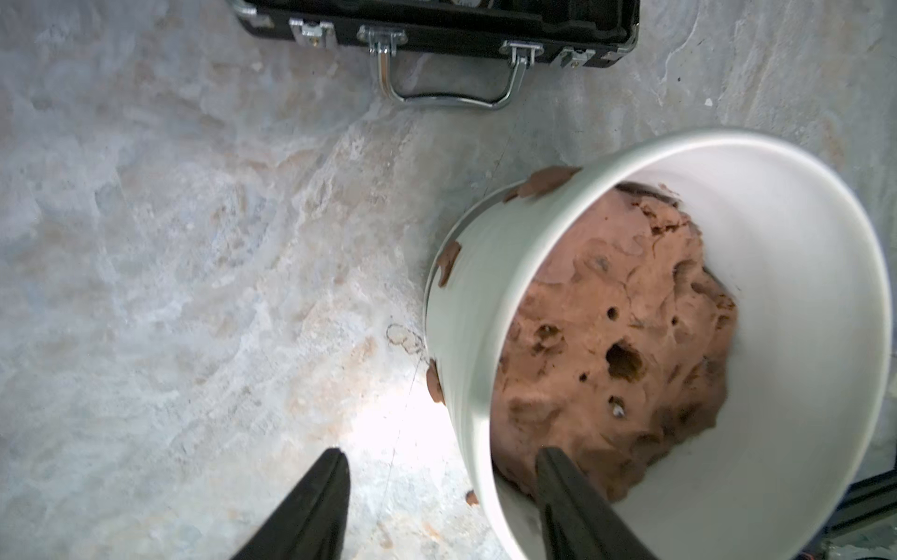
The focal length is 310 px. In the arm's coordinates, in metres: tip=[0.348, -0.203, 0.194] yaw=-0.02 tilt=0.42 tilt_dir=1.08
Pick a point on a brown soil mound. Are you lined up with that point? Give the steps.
Brown soil mound: pixel (620, 330)
Going straight down, the gripper lands at: (402, 324)
Error right in the image ≈ 0.119 m
Error up in the image ≈ 0.015 m
Image right, in the arm's axes = (cos(yaw), sin(yaw)) = (cos(-0.02), sin(-0.02)) = (1.000, -0.020)
Image up, in the arm's axes = (-sin(yaw), cos(yaw)) = (0.020, 1.000)
Move = error right × image right + error up × image up = 0.119 × (1.000, -0.020) + 0.015 × (0.020, 1.000) = (0.119, 0.013) m
Target = tip + move = (0.348, -0.203) + (0.119, 0.013) = (0.467, -0.190) m
Length of the move = √(0.119² + 0.013²) = 0.120 m
Lined up (within 0.02 m)? 0.120 ≥ 0.02, so no
